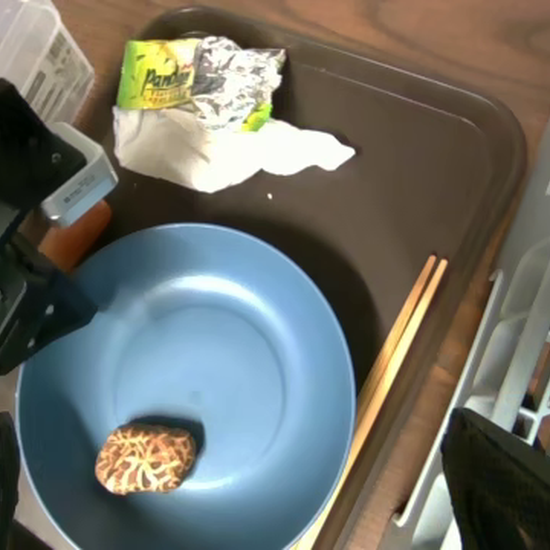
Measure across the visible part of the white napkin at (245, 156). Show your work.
Real size: about 16.8 cm
Edge pixels: (116, 142), (336, 166)
Size in pixels = sqrt((336 - 116)^2 + (166 - 142)^2) = 221 px
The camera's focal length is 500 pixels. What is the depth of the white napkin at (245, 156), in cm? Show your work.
Distance from the camera = focal length * real size / size in pixels = 500 * 16.8 / 221 = 38.0 cm
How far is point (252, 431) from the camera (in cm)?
30.8
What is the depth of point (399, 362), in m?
0.302
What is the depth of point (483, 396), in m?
0.234
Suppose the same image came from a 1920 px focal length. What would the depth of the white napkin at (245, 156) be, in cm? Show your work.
Distance from the camera = focal length * real size / size in pixels = 1920 * 16.8 / 221 = 146.0 cm
